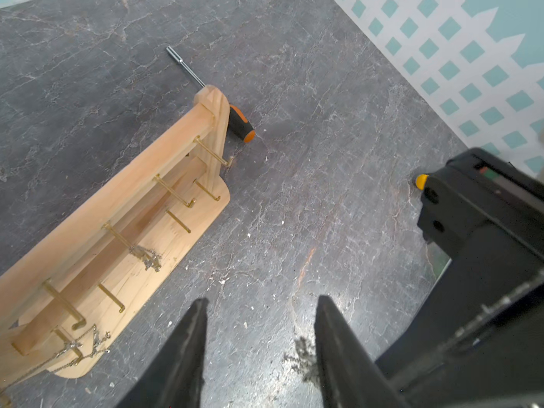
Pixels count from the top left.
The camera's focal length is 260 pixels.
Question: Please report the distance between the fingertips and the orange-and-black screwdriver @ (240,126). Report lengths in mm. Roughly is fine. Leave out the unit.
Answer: 307

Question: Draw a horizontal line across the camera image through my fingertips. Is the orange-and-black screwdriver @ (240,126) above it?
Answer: yes

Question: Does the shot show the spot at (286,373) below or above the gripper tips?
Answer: below

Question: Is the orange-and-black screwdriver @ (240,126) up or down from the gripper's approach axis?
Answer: down

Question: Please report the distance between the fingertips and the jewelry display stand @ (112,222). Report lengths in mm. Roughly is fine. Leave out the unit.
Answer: 117

